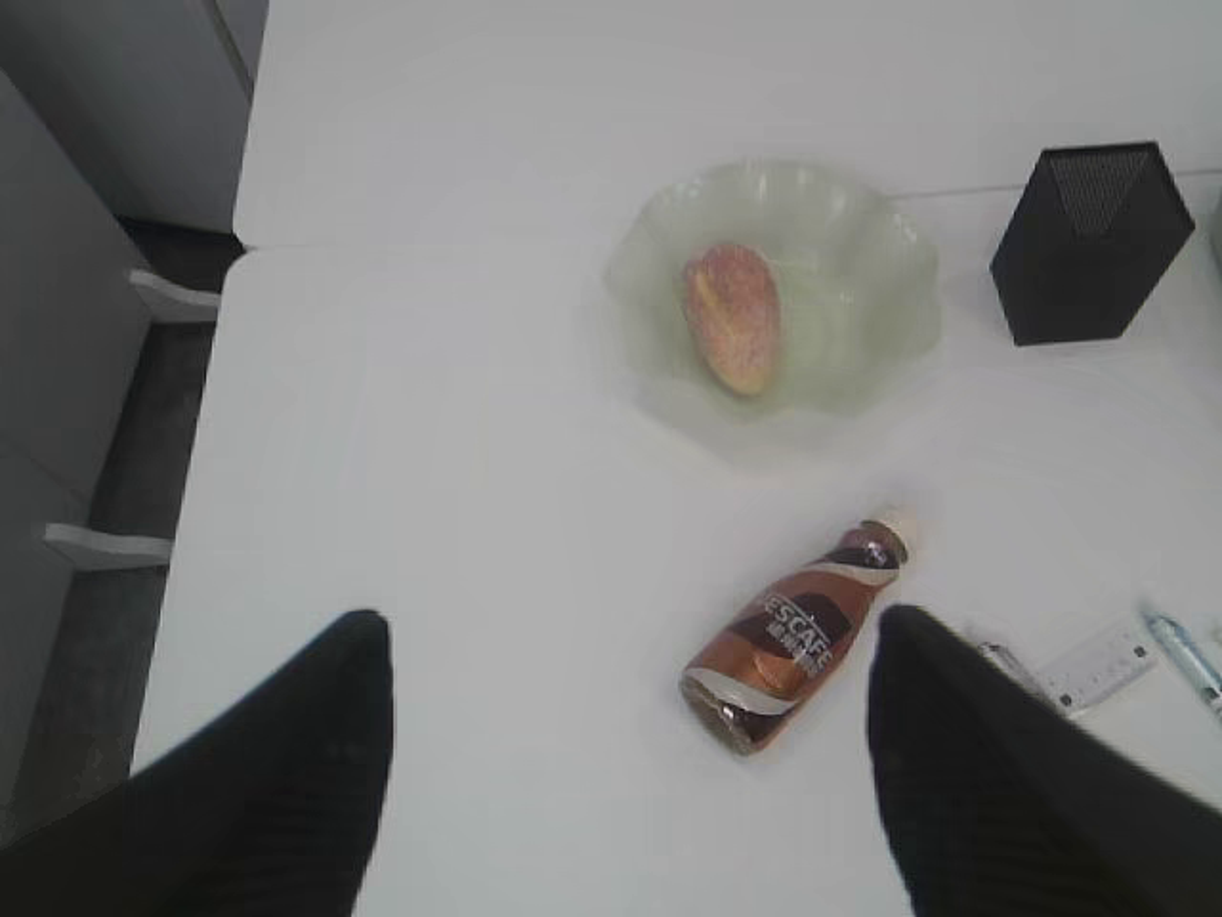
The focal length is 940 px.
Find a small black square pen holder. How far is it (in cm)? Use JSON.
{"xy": [1083, 281], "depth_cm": 58.5}
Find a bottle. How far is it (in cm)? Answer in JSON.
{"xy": [787, 640], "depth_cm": 49.3}
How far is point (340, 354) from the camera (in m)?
0.67
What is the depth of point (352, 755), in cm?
10.4
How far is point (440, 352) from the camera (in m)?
0.67
